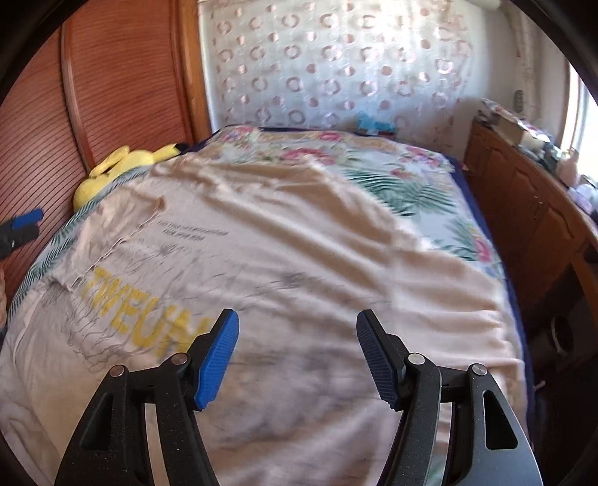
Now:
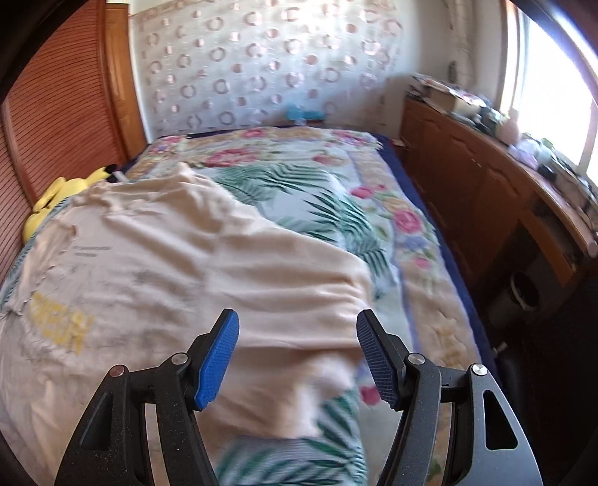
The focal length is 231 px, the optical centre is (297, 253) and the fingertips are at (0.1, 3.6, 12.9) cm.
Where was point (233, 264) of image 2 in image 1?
[415, 282]
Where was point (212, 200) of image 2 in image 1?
[367, 206]
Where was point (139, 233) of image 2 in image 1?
[271, 223]
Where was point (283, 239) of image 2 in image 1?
[452, 263]
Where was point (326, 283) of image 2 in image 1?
[485, 310]
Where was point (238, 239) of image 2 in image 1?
[414, 256]
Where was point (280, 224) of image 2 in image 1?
[435, 244]
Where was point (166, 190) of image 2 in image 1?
[296, 181]
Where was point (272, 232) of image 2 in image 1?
[442, 254]
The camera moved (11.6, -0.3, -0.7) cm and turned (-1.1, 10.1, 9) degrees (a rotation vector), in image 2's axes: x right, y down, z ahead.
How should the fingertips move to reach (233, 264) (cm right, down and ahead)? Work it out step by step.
In image 1: (415, 282)
Lens distortion: too large to triangulate
Estimated depth ~ 18.9 cm
Right of the camera ~ -5.4 cm
Down from the camera ~ 0.9 cm
Offset = (right, down, depth) - fingertips = (-5.4, 0.9, 18.9) - (0.1, 3.6, 12.9) = (-5.5, -2.7, 6.0) cm
If I closed now, would that point be between the fingertips? no
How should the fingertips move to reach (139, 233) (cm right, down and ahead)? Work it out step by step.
In image 1: (271, 223)
Lens distortion: too large to triangulate
Estimated depth ~ 22.6 cm
Right of the camera ~ -18.7 cm
Down from the camera ~ -2.4 cm
Offset = (right, down, depth) - fingertips = (-18.7, -2.4, 22.6) - (0.1, 3.6, 12.9) = (-18.8, -6.0, 9.7) cm
If I closed now, would that point be between the fingertips? no
